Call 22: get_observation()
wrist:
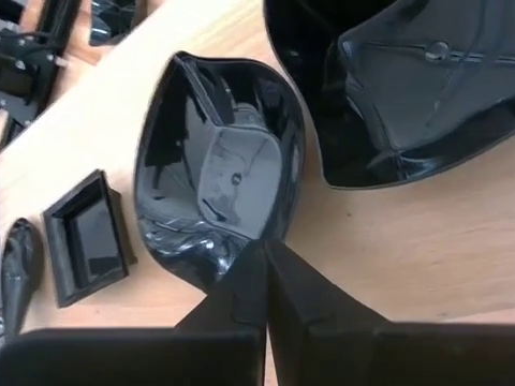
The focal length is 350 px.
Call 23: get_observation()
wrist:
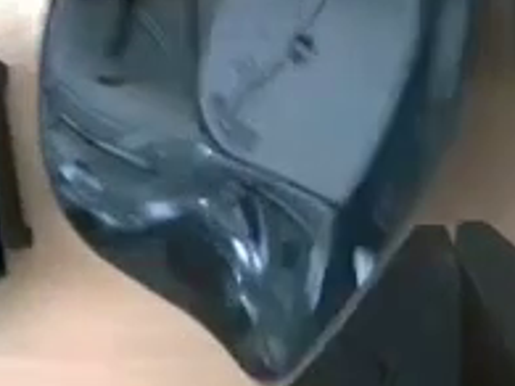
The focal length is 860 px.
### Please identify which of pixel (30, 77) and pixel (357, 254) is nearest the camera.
Pixel (357, 254).

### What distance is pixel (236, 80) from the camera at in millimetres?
139 mm.

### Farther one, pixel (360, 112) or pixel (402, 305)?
Pixel (360, 112).

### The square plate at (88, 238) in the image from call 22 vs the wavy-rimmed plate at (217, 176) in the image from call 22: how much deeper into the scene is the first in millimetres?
47 mm.

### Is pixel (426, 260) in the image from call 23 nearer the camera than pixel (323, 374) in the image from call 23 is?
No.

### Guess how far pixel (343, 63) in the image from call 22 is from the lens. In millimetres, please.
141 mm.

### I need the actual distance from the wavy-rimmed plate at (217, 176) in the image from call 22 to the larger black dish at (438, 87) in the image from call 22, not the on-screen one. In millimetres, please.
87 mm.

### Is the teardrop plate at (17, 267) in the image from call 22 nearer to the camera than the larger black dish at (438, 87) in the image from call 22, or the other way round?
The larger black dish.

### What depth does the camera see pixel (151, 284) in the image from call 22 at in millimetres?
182 mm.

